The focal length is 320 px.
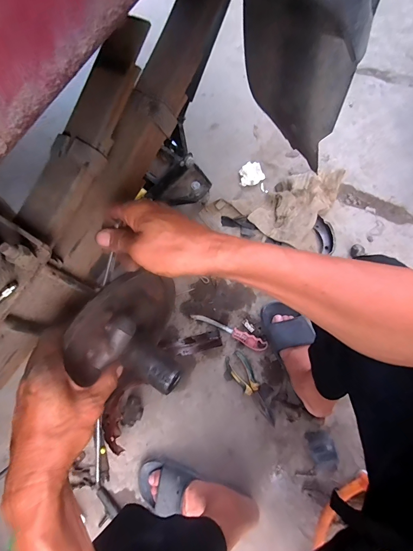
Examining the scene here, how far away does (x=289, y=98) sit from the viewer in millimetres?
440

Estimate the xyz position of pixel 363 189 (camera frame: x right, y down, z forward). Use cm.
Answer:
(48.0, -26.2, 96.9)

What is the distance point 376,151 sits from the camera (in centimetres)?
99.8

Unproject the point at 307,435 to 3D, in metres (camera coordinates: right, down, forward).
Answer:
(0.242, 0.384, 0.765)

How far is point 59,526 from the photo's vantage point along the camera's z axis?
10.56 inches

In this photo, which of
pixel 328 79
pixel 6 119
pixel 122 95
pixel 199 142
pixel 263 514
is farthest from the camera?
pixel 199 142

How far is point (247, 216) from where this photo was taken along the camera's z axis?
3.059 ft

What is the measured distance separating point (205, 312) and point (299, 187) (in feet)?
1.446

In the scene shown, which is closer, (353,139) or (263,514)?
(263,514)

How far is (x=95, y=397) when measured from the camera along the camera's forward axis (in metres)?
0.332

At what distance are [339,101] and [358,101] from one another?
2.630 feet

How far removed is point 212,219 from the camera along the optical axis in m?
0.940

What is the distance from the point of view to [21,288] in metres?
0.322

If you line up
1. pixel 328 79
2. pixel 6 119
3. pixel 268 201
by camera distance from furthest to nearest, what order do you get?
1. pixel 268 201
2. pixel 328 79
3. pixel 6 119

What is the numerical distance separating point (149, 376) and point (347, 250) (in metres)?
0.698

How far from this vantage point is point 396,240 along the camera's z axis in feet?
2.977

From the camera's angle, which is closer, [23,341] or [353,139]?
[23,341]

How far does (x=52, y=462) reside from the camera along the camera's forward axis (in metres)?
0.283

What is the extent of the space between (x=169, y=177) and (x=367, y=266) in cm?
65.6

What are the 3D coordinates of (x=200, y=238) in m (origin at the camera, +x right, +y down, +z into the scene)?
(-0.005, -0.035, 0.298)

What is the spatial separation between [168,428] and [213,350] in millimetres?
220

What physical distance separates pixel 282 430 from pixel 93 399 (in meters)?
0.588
